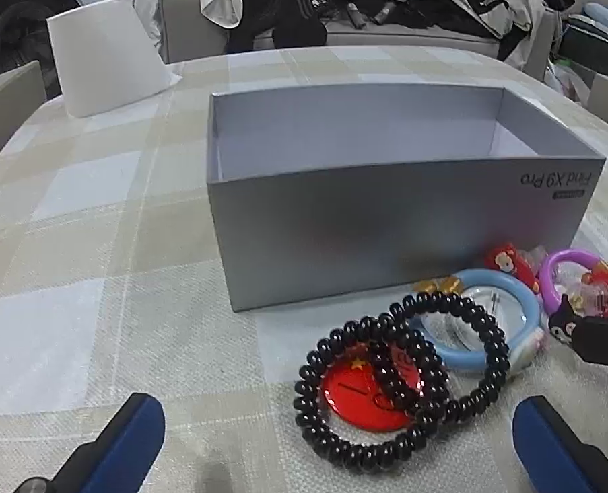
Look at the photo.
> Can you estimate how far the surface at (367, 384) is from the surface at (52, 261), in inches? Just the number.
7.2
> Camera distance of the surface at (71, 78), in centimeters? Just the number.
36.1
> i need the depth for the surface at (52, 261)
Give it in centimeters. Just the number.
20.5
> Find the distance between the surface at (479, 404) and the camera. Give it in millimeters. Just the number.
124
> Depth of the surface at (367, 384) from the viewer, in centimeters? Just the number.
13.8
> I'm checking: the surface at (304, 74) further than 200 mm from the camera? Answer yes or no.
yes
